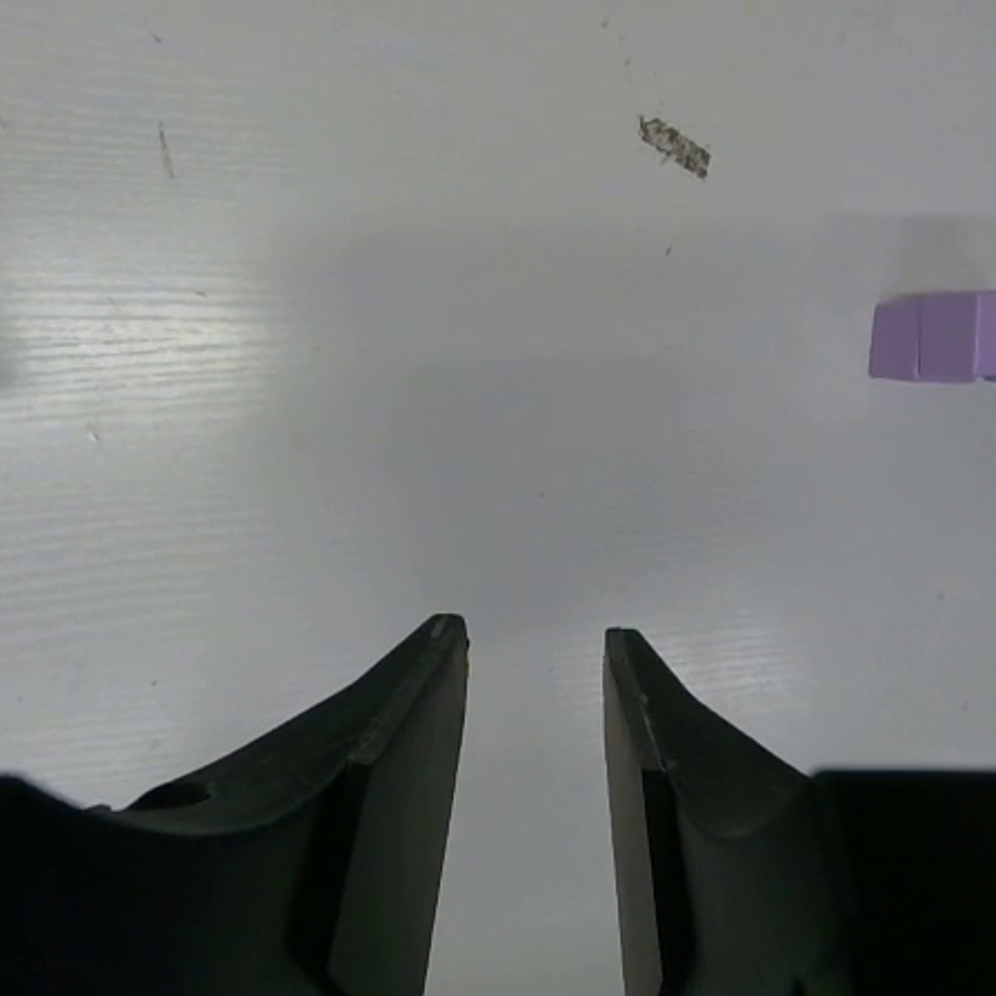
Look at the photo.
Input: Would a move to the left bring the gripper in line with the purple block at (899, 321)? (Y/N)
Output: N.
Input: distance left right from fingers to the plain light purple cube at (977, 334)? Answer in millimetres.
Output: Right by 150 millimetres.
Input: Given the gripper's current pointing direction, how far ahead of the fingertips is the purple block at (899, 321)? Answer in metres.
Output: About 0.206 metres.
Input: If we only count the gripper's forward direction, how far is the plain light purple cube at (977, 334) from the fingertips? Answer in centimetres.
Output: About 17.0 centimetres.
